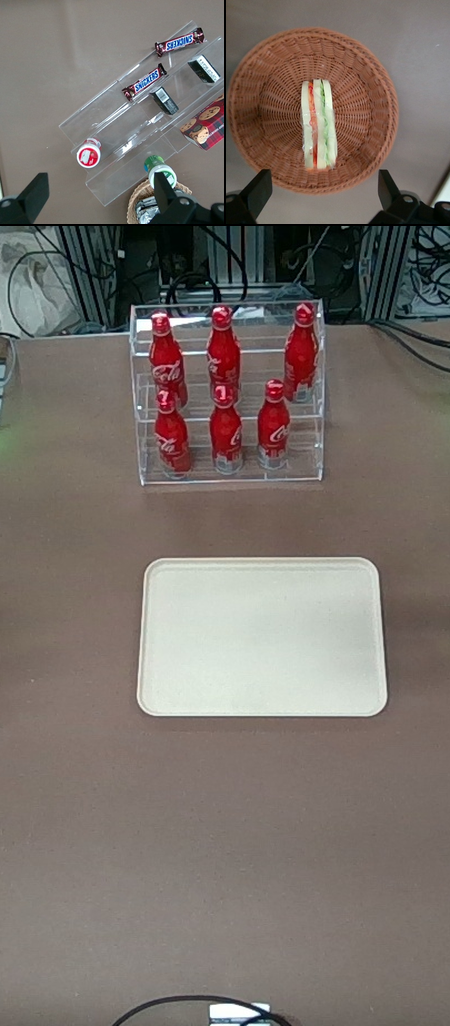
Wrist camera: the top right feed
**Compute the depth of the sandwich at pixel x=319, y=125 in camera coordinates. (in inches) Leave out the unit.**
11.5

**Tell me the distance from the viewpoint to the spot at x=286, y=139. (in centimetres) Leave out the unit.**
35.7

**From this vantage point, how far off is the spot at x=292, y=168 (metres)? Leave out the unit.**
0.361

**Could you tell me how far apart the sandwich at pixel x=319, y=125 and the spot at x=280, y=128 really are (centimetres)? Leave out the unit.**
10.2

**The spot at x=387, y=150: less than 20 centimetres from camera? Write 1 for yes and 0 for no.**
0

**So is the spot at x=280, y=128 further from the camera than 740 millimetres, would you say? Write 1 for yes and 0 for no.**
0

